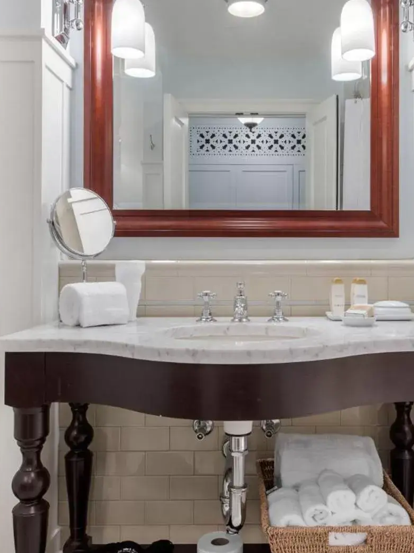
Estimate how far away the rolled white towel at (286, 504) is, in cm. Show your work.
Edges: (285, 487), (285, 526)
Actual span ≈ 10.0 cm
Span in pixels = 526 - 487 = 39 px
Focal length ≈ 540 px
Depth = focal length × actual span / span in pixels = 540 × 10.0 / 39 = 138.5 cm
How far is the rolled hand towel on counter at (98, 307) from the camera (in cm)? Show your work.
Edges: (58, 307), (129, 302)
Actual span ≈ 19.0 cm
Span in pixels = √((129 - 58)² + (307 - 302)²) = 71 px
Depth = focal length × actual span / span in pixels = 540 × 19.0 / 71 = 144.5 cm
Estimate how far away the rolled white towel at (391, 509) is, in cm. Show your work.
Edges: (370, 517), (410, 517)
Actual span ≈ 9.9 cm
Span in pixels = 410 - 370 = 40 px
Depth = focal length × actual span / span in pixels = 540 × 9.9 / 40 = 133.7 cm
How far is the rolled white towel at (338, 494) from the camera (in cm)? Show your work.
Edges: (326, 470), (347, 513)
Actual span ≈ 12.1 cm
Span in pixels = √((347 - 326)² + (513 - 470)²) = 48 px
Depth = focal length × actual span / span in pixels = 540 × 12.1 / 48 = 136.1 cm
